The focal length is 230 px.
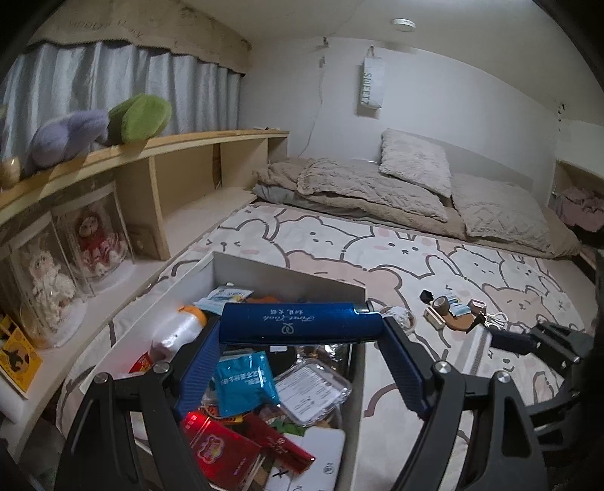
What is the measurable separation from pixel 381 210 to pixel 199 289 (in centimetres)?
76.6

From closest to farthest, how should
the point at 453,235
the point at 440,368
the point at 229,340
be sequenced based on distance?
the point at 440,368 < the point at 229,340 < the point at 453,235

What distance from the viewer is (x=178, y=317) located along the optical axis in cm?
28.2

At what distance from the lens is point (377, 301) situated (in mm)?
503

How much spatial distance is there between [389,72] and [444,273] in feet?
3.639

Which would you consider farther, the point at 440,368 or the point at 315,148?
the point at 315,148

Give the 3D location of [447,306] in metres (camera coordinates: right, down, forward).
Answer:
(0.337, 0.107, 0.442)

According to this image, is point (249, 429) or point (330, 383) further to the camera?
point (330, 383)

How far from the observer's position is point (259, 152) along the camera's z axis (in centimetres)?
97.6

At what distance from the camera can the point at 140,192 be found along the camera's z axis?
398 millimetres

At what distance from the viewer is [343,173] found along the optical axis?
90.4 centimetres

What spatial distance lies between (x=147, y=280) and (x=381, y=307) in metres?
0.517

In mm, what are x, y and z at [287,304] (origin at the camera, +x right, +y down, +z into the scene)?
(-6, 23, 115)

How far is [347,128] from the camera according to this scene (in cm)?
114.0

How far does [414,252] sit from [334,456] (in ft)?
2.266

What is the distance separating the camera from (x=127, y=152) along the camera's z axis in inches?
11.75

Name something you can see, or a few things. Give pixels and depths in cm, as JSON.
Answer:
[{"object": "red box", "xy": [221, 449], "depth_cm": 14.2}, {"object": "white bottle", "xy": [177, 332], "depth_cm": 25.6}, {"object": "blue cylindrical tube", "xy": [299, 322], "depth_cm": 10.6}, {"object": "white container", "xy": [286, 272], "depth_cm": 36.2}]

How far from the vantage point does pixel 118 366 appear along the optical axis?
0.578 feet
